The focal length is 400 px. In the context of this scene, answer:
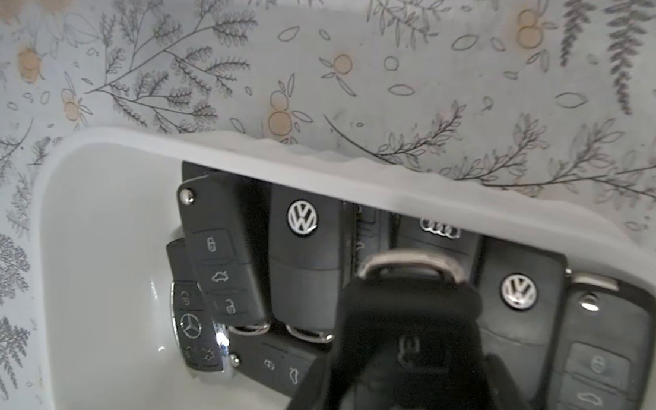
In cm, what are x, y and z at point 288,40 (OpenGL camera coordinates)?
(-1.7, 7.0, -18.2)

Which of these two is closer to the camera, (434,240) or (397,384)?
(397,384)

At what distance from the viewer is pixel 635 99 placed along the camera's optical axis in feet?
0.400

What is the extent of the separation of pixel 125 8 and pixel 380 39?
0.142 meters

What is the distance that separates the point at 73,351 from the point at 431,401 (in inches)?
7.26

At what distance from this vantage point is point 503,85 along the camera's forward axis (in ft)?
0.468

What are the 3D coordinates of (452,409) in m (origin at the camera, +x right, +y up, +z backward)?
(0.026, -0.038, -0.082)

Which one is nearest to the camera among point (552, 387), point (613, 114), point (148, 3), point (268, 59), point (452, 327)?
point (452, 327)

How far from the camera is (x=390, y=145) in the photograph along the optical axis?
172 mm

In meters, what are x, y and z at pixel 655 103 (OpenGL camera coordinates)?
(0.116, 0.033, -0.119)

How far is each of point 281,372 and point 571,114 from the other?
173 mm

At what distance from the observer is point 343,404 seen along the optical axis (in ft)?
0.289

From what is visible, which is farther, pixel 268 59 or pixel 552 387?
pixel 268 59

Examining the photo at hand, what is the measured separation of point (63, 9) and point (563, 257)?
0.279 metres

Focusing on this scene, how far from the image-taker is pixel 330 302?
16.5 centimetres

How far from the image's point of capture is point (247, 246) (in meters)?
0.179

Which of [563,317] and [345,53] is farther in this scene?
[345,53]

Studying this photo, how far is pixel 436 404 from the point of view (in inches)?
3.24

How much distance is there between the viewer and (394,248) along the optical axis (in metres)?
0.156

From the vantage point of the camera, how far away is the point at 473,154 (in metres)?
0.156

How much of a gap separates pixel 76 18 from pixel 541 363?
0.281 metres

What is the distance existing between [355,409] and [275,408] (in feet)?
0.587

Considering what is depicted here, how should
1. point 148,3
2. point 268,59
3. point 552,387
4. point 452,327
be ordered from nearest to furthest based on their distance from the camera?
point 452,327, point 552,387, point 268,59, point 148,3
